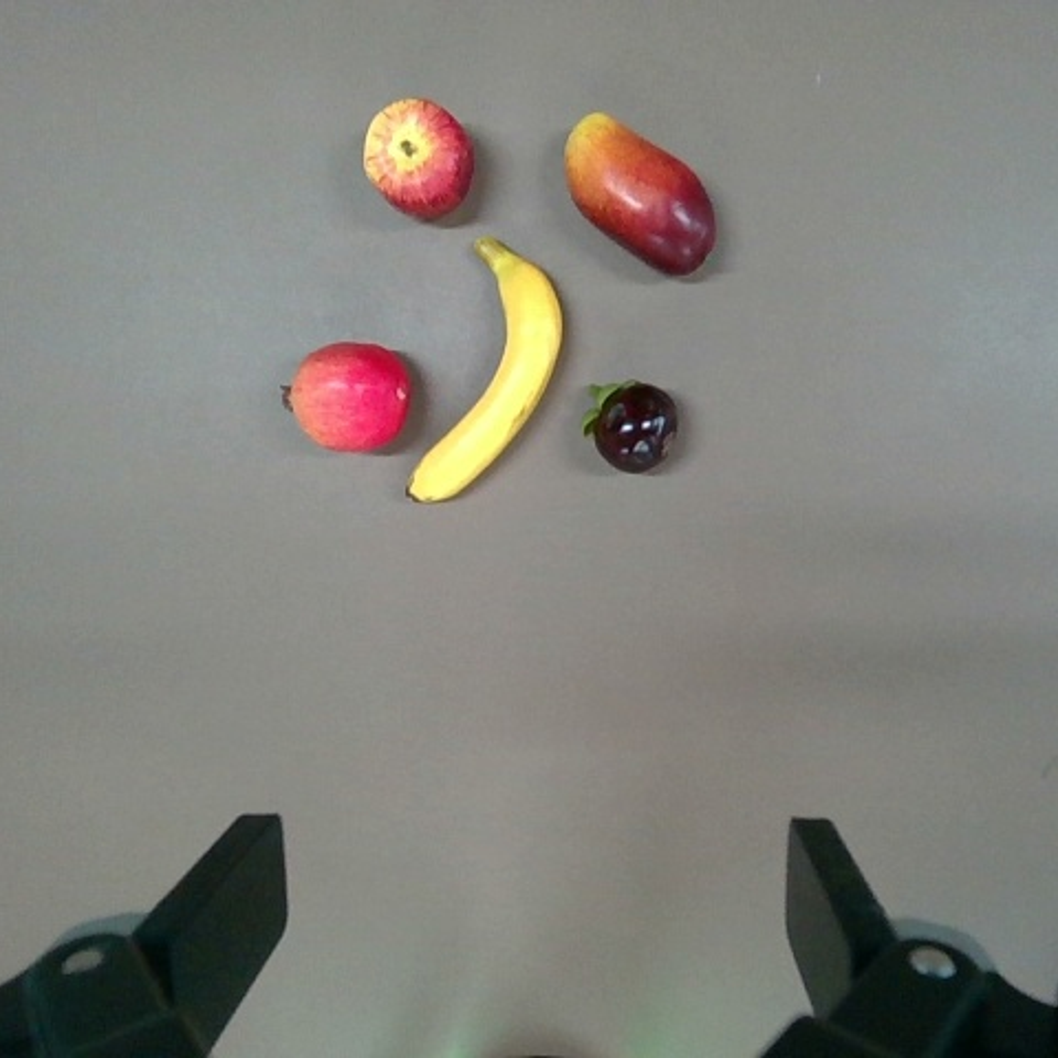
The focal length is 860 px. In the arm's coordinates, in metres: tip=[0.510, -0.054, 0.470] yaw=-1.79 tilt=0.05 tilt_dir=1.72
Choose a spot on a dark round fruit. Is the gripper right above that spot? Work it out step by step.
Dark round fruit: pixel (633, 428)
Going straight down, the gripper lands at: (608, 553)
Gap right in the picture: about 0.020 m
Gap up in the picture: about 0.090 m
Picture right, in the arm's axes = (cos(yaw), sin(yaw)) = (cos(-1.79), sin(-1.79)) = (-0.217, -0.976)
Picture up, in the arm's axes = (-sin(yaw), cos(yaw)) = (0.976, -0.217)
Move = gap right * picture right + gap up * picture up = 0.020 * (-0.217, -0.976) + 0.090 * (0.976, -0.217) = (0.084, -0.039) m
Goal = tip + move = (0.510, -0.054) + (0.084, -0.039) = (0.594, -0.093) m
Length of the move = sqrt(0.084^2 + (-0.039)^2) = 0.093 m
Lined up (within 0.02 m)? 0.093 >= 0.02, so no
